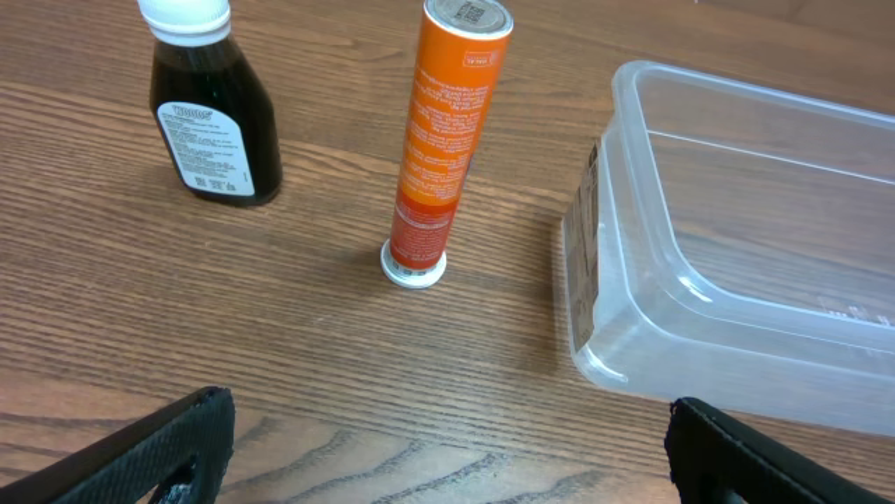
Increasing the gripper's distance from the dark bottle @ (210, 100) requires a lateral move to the right.
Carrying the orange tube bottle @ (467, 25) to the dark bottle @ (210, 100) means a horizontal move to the left in the frame.
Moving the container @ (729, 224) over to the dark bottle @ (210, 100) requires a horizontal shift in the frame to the left.
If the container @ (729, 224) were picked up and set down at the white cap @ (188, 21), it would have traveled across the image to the left.
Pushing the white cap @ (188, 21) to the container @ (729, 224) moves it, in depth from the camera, farther
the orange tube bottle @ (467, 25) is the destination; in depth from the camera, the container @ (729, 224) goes closer
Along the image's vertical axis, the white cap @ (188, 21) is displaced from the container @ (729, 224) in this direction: up.
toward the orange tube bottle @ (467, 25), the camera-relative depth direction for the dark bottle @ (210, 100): closer
